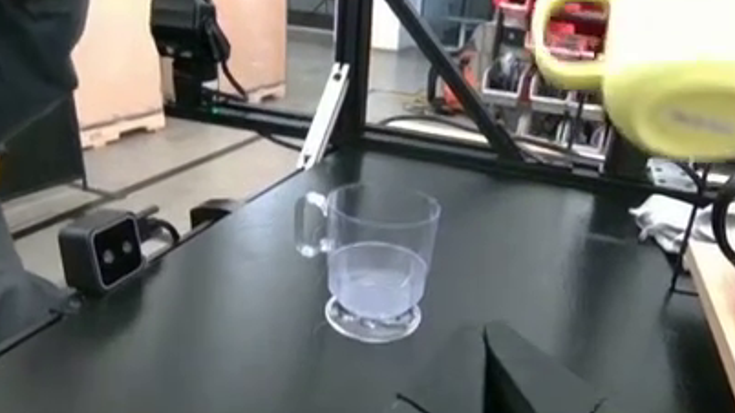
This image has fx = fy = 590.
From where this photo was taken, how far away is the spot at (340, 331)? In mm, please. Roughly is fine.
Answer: 389 mm.
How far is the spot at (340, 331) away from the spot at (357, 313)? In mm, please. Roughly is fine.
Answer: 20 mm.
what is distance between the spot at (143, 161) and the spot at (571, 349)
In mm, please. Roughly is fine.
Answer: 2712 mm.
